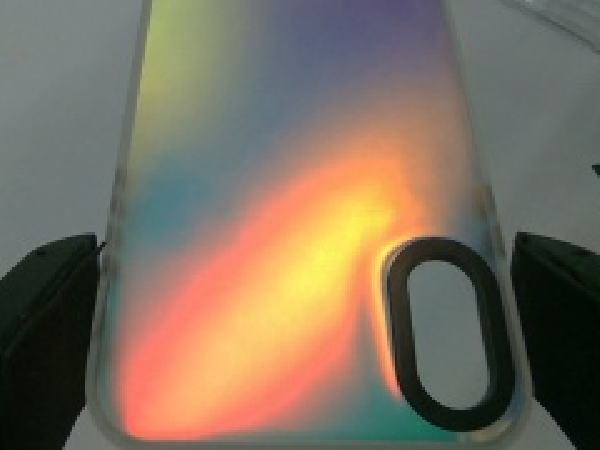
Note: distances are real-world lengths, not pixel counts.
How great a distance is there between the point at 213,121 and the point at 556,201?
20.6cm

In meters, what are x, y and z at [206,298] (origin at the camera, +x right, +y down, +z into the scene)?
(-0.015, 0.012, 0.087)

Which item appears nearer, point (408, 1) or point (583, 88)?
point (408, 1)

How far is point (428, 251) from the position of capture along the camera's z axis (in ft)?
0.298

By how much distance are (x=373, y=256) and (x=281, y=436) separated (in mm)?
32

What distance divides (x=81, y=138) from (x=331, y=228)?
208mm

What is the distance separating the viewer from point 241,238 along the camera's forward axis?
3.62 inches

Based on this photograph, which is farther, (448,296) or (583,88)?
(583,88)

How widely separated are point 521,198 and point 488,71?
71 mm

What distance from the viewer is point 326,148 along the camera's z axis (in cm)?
9.9

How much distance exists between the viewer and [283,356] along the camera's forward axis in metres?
0.083

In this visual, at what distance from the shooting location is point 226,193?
95 mm

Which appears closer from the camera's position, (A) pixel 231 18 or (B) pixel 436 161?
(B) pixel 436 161

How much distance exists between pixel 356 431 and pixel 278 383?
1.3cm

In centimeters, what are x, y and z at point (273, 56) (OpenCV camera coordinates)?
(-0.6, -3.4, 11.1)

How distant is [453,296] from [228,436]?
0.580ft

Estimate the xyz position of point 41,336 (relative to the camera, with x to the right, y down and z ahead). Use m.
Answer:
(-0.034, 0.015, 0.068)

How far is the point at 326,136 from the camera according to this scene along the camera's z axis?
0.100 m

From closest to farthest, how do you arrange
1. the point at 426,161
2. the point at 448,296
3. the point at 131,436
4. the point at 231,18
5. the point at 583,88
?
the point at 131,436 < the point at 426,161 < the point at 231,18 < the point at 448,296 < the point at 583,88

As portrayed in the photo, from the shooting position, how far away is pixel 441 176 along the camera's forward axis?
9.8 cm

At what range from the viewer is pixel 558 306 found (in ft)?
0.268

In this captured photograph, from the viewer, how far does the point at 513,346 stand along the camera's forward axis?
0.085m

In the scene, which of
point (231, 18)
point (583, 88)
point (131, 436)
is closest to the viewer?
point (131, 436)
